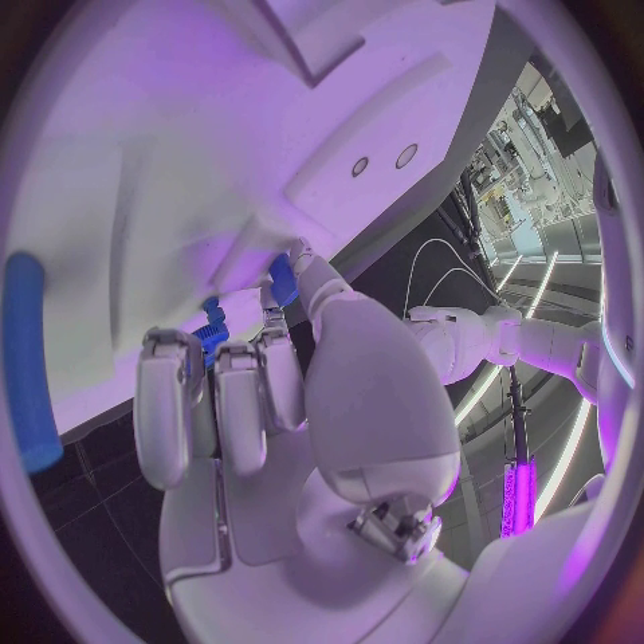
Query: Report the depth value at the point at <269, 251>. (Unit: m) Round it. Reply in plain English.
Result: Seen from the camera, the point at <269, 251> lies at a depth of 0.12 m.
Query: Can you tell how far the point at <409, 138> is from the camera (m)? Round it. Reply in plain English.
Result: Judging by eye, the point at <409, 138> is 0.09 m from the camera.
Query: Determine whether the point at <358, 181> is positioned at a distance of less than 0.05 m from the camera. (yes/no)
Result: no
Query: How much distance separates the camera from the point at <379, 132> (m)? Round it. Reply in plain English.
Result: The depth of the point at <379, 132> is 0.07 m.
